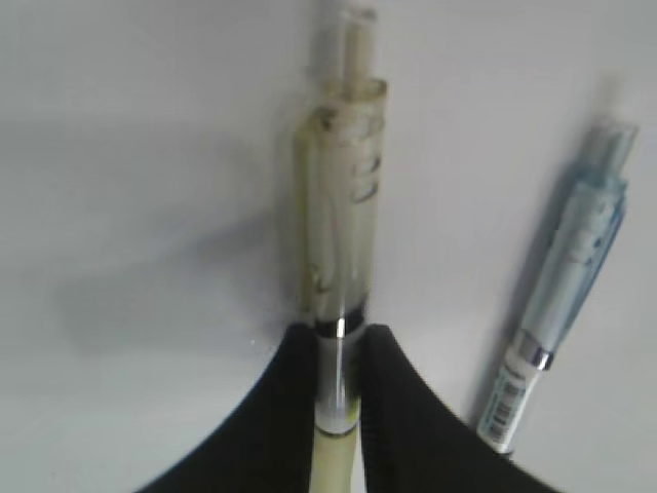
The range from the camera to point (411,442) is 7.3 cm.
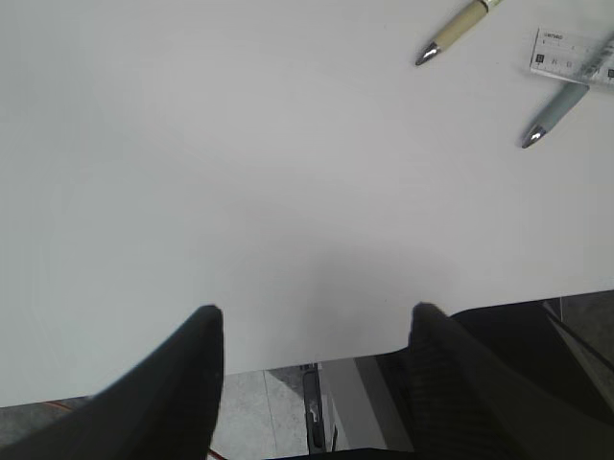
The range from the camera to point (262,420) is 116.8 cm.
